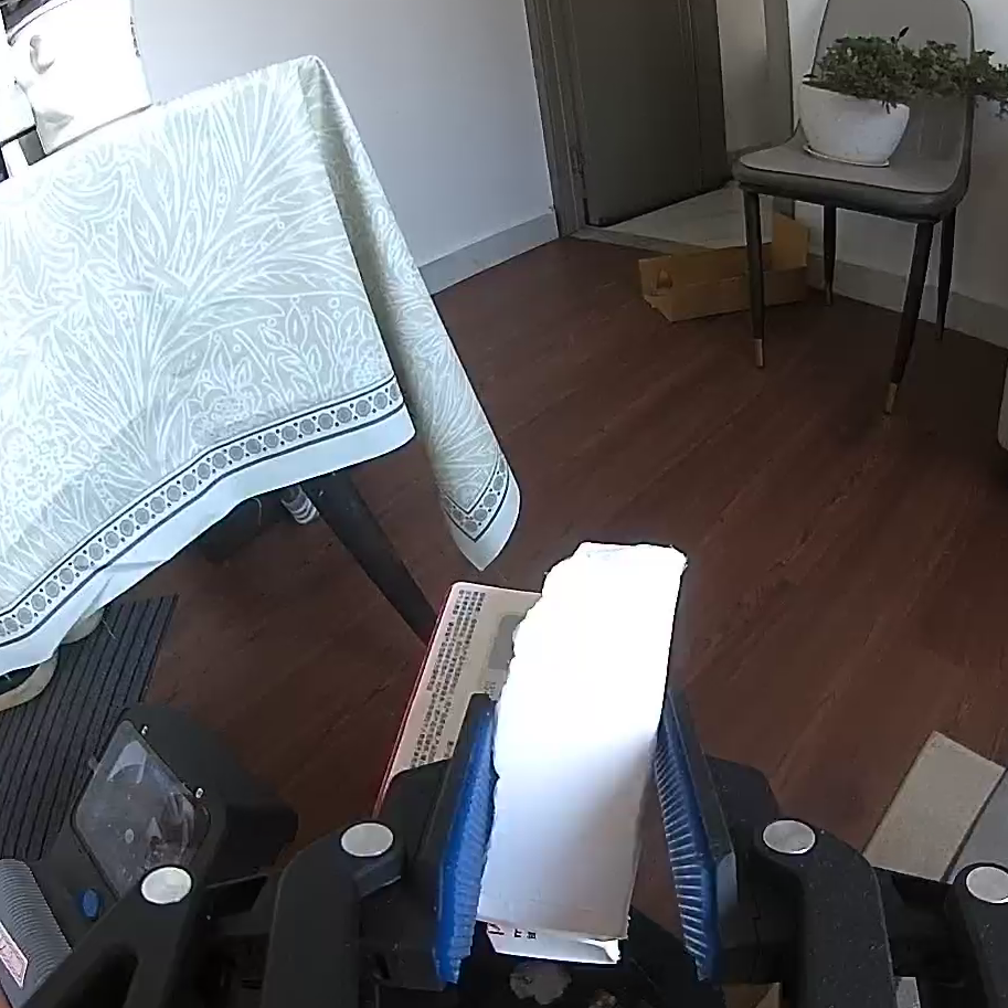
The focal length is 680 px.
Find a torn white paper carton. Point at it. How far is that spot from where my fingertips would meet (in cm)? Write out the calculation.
Where the fingertips would meet: at (581, 719), depth ~ 12.9 cm
Torn white paper carton: at (580, 703), depth ~ 10.8 cm
Forward = object depth - fingertip depth = 10.8 - 12.9 = -2.1 cm
Right of the fingertips ~ 0.0 cm
Down from the fingertips ~ -0.9 cm
Total distance = sqrt(forward**2 + right**2 + down**2) = sqrt((-2.1)**2 + 0.0**2 + (-0.9)**2) = 2.3 cm
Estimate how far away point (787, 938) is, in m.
0.062
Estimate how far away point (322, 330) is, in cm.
41.0
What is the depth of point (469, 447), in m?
0.522
